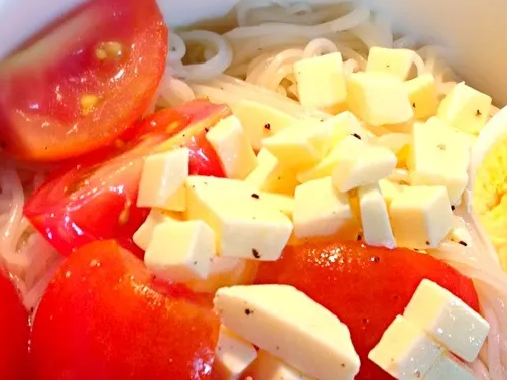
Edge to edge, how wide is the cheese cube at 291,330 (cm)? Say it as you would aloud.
one centimetre

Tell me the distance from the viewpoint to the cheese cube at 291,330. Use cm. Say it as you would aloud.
twenty-four centimetres

